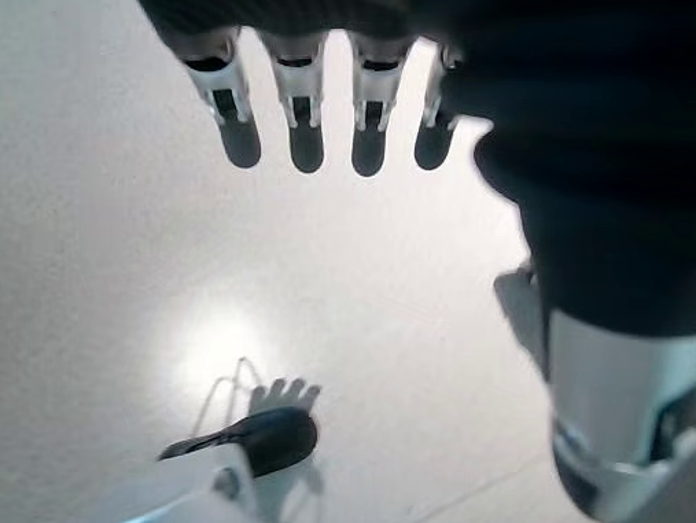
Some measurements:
Input: I want to know how far pixel [114, 212] is from the camera. I need it in metres. Roughly is fine. Digits only.
Output: 0.60
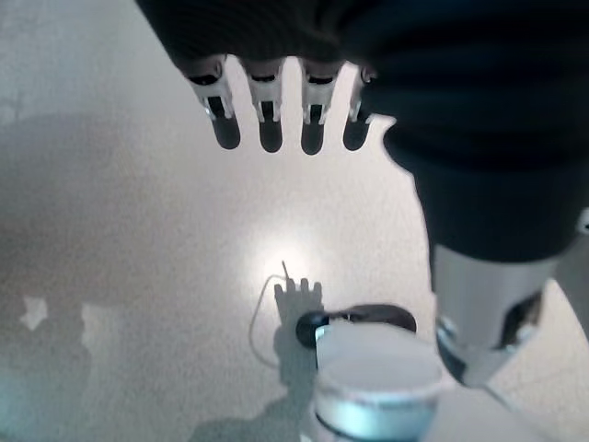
Input: I want to know how far pixel [183, 229] is from the camera. I need it in metres. Roughly is fine. Digits only.
Output: 0.52
